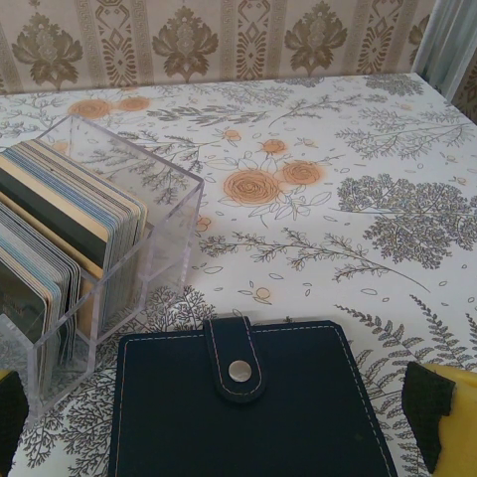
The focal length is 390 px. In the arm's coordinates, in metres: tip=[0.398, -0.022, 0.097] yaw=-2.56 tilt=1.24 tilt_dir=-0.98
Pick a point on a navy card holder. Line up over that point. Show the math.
Navy card holder: at (232, 397)
Where the gripper would land: (215, 468)
Offset right in the picture ≈ 0.006 m
Offset up in the picture ≈ 0.024 m
Picture right, in the arm's axes = (cos(yaw), sin(yaw)) = (cos(-2.56), sin(-2.56)) = (-0.836, -0.549)
Picture up, in the arm's axes = (-sin(yaw), cos(yaw)) = (0.549, -0.836)
Move = offset right × picture right + offset up × picture up = 0.006 × (-0.836, -0.549) + 0.024 × (0.549, -0.836) = (0.008, -0.023) m
Target = tip + move = (0.398, -0.022) + (0.008, -0.023) = (0.406, -0.045) m
Length of the move = √(0.008² + (-0.023)²) = 0.024 m
Lined up before the move (within 0.02 m)? 0.024 ≥ 0.02, so no
